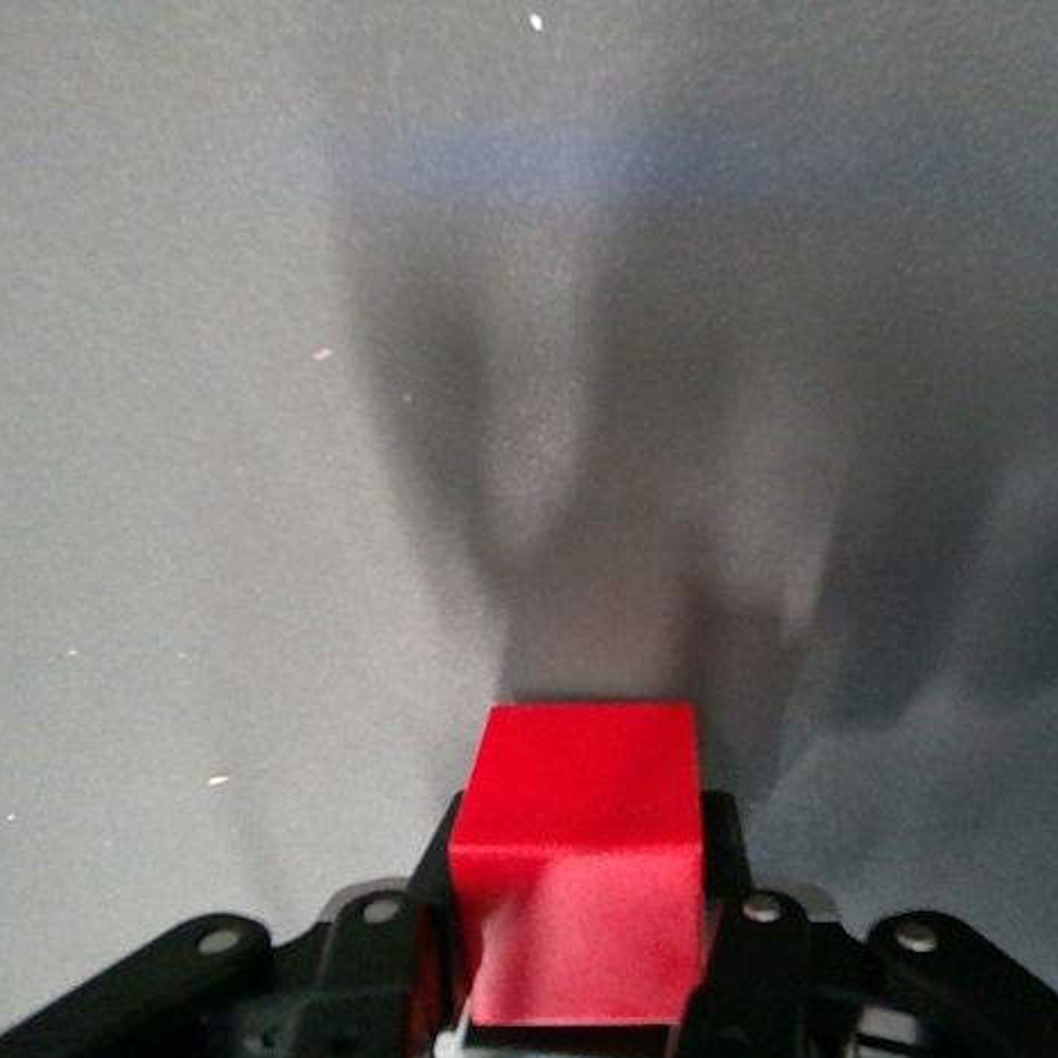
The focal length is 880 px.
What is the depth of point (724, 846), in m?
0.138
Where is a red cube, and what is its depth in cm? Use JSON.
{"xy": [582, 873], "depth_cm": 11.9}
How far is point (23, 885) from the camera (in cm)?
21.1
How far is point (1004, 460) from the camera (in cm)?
12.1
